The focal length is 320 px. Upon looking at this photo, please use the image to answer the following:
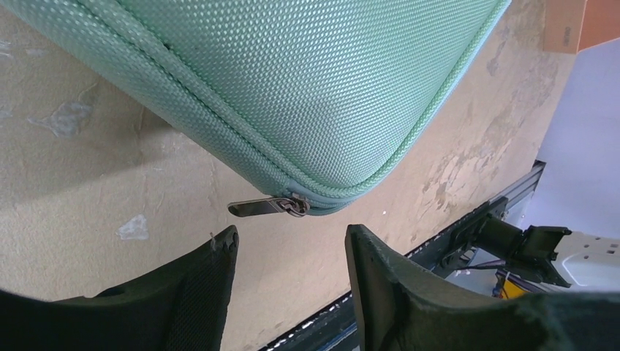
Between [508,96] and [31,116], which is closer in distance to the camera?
[31,116]

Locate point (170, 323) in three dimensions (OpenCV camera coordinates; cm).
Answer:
(-3.4, 3.4, 7.4)

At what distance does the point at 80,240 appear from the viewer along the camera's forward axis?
0.542ft

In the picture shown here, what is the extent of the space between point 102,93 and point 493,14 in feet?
0.640

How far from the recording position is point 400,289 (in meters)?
0.081

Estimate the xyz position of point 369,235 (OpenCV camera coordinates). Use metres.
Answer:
(0.023, 0.024, 0.133)

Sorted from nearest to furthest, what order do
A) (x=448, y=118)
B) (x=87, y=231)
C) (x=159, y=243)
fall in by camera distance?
(x=87, y=231) → (x=159, y=243) → (x=448, y=118)

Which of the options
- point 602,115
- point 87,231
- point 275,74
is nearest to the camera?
point 275,74

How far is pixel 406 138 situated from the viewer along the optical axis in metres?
0.156

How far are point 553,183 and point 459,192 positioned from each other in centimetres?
41.0

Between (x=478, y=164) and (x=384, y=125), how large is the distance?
16.24 inches

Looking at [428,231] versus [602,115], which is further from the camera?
[602,115]

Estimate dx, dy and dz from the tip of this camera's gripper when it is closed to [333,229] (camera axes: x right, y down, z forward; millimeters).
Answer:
(26, 24, 159)

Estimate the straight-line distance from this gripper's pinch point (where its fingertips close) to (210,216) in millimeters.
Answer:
88

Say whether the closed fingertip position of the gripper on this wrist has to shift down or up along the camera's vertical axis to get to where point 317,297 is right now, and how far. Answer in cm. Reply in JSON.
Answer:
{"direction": "down", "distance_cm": 10.4}

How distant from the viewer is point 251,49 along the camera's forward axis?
0.085 metres

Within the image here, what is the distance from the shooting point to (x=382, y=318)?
98mm

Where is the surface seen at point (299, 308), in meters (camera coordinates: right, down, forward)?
(-0.016, 0.135, 0.325)

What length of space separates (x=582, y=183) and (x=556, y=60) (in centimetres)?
31.6

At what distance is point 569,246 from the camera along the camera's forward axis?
0.454 meters

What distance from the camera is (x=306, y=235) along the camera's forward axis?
284 mm

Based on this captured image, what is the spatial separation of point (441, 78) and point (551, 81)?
547 mm

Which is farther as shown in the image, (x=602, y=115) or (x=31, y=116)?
(x=602, y=115)

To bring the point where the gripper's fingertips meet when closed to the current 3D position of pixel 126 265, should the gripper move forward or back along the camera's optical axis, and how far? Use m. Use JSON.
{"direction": "forward", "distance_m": 0.038}

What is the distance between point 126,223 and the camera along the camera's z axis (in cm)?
17.7

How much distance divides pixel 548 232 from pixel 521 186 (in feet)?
0.739

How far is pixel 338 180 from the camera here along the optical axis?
0.137 m
